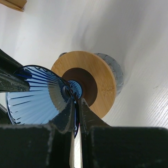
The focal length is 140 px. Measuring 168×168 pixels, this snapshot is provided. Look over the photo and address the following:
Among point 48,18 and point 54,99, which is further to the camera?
point 48,18

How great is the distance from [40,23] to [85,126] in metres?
0.361

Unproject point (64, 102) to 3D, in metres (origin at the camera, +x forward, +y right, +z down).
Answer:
(0.188, -0.027, 0.025)

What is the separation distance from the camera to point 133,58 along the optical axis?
274 mm

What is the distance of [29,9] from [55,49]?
0.137 meters

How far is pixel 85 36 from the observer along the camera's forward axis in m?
0.309

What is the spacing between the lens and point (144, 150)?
0.030 meters

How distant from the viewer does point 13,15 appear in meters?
0.396

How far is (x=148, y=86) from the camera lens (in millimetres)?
271

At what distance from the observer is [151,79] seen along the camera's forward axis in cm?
26.7

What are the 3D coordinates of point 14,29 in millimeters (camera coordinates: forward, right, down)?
(403, -209, -165)

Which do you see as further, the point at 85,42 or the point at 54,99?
the point at 85,42

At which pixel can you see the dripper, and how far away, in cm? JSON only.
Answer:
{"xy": [33, 101], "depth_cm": 18.0}

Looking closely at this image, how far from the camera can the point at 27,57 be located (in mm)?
399

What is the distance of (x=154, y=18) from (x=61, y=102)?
220 mm

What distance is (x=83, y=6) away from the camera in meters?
0.301

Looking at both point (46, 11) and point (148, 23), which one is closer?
point (148, 23)

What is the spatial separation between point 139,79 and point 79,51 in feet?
0.463
